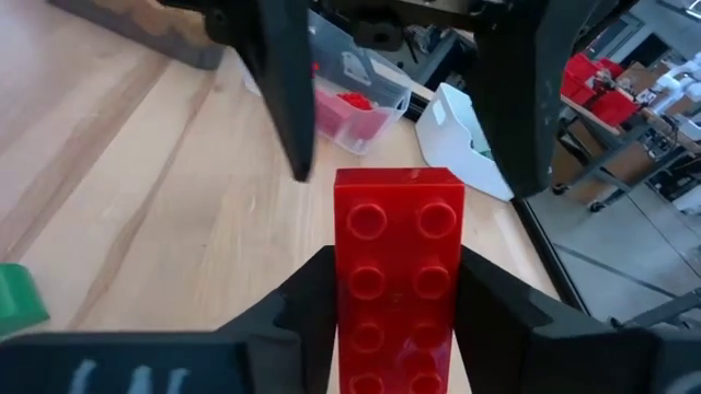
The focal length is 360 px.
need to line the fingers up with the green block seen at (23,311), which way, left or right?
left
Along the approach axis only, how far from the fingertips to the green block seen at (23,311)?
about 4.0 cm
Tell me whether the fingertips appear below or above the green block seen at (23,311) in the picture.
above
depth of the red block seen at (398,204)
about 8.5 cm
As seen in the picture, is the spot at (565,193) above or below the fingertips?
above
